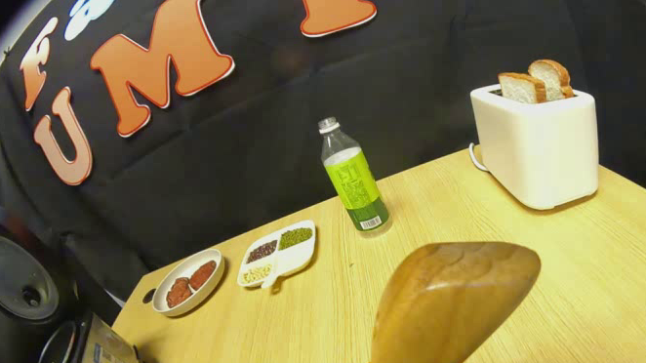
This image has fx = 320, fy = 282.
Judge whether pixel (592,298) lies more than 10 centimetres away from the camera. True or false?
true

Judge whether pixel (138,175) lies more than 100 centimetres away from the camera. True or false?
false

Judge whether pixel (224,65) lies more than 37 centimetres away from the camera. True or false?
true

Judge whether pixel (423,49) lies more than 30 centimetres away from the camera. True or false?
true

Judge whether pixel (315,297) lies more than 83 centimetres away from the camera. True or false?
false

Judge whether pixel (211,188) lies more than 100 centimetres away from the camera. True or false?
false

